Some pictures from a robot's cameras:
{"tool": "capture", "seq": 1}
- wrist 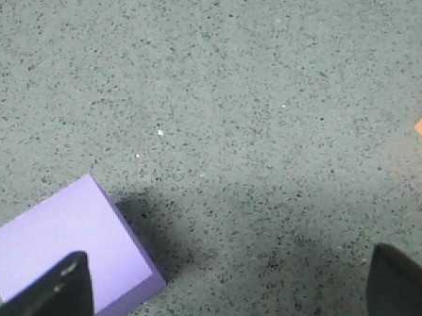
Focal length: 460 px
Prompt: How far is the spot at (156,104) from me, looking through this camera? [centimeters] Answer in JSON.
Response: {"result_cm": 31.1}

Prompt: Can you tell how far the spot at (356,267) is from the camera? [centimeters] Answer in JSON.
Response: {"result_cm": 27.4}

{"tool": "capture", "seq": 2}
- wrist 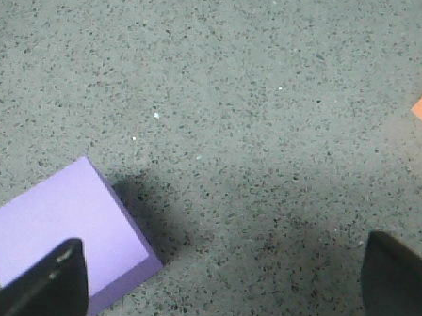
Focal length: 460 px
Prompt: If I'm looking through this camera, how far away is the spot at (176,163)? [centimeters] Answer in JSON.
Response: {"result_cm": 29.2}

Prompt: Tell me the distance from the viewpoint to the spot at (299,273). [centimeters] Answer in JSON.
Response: {"result_cm": 27.1}

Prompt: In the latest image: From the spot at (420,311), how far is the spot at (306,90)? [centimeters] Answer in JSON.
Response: {"result_cm": 23.3}

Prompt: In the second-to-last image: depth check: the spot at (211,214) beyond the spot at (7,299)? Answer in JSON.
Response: {"result": true}

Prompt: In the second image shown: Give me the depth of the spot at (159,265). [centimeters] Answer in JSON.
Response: {"result_cm": 26.3}

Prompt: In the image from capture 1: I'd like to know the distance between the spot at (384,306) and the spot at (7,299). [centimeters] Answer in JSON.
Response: {"result_cm": 17.2}

